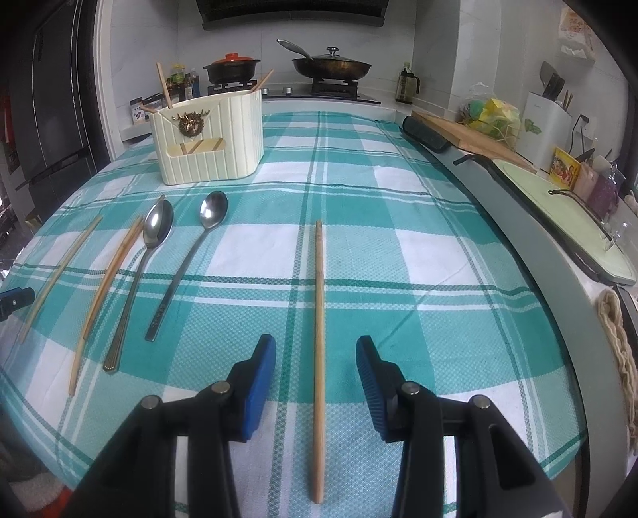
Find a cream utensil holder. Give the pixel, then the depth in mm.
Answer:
[207,136], 270 mm

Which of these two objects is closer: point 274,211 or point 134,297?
point 134,297

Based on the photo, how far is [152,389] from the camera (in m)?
0.123

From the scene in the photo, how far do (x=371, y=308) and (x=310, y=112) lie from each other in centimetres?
71.6

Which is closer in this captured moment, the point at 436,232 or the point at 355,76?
the point at 436,232

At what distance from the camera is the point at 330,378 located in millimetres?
141

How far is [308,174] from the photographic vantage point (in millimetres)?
336

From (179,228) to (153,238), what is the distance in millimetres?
33

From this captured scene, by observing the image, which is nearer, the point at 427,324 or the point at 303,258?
the point at 427,324

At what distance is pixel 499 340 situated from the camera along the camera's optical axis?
0.507 ft

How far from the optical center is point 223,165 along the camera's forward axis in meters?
0.306

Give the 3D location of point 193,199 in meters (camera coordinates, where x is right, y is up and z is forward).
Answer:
(-0.161, 0.102, 0.286)

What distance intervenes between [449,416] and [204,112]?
369mm

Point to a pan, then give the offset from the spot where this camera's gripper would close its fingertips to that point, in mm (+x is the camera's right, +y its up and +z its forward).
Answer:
(331, 66), offset (60, 798, 518)

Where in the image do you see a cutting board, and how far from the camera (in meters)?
[471,140], 0.342 meters

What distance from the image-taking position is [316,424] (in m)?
0.120

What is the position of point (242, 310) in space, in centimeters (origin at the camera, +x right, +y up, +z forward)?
(-5.4, -2.6, 17.5)

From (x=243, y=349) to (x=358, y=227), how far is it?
16.5 centimetres

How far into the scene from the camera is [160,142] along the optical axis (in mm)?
266

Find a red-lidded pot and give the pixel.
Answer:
[231,68]

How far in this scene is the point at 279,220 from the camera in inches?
9.95
